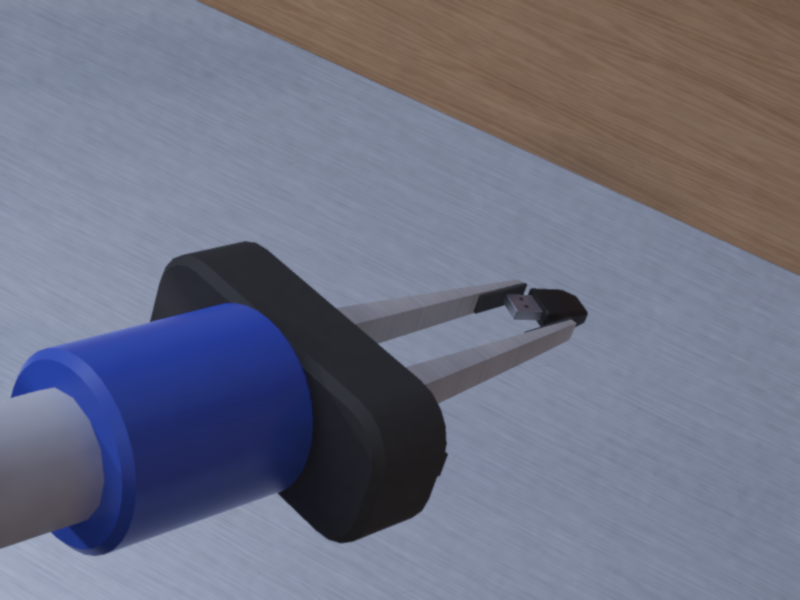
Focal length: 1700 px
The picture puts the USB stick located at (546,306) at a depth of 26.9 inches.
Looking at pixel (223,489) and pixel (689,574), the one further back is pixel (689,574).
In the depth comparison of pixel (312,174) and pixel (255,401), the closer one is pixel (255,401).
Pixel (689,574) lies at a distance from the USB stick located at (546,306) of about 10.1 inches.
Of pixel (638,378) and pixel (127,502), the camera is closer to pixel (127,502).
As far as I can tell, pixel (9,21) is 42.2 inches from the camera.
